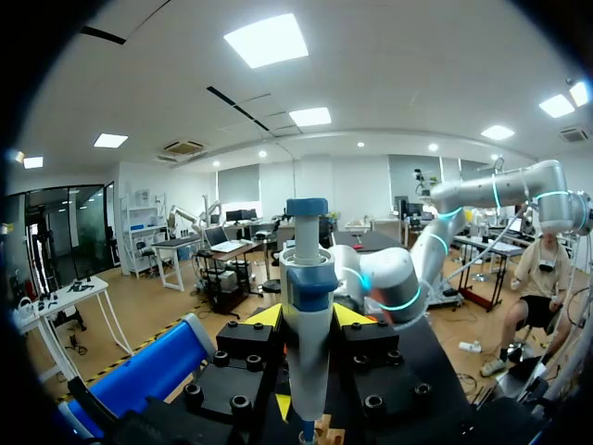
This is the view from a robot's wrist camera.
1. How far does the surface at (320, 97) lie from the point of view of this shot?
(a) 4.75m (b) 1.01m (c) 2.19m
c
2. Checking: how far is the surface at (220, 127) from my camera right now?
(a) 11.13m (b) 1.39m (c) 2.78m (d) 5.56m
c
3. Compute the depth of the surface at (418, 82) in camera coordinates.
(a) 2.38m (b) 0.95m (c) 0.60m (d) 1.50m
d
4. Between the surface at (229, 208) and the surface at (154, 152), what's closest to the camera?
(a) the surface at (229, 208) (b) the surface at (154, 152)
b
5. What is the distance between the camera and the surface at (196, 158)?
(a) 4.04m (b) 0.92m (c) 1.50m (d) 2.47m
a
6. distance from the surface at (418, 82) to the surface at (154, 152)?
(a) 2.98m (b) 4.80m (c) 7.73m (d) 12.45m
b
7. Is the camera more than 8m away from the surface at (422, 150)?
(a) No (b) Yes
a
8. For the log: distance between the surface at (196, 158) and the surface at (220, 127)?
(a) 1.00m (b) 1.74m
b
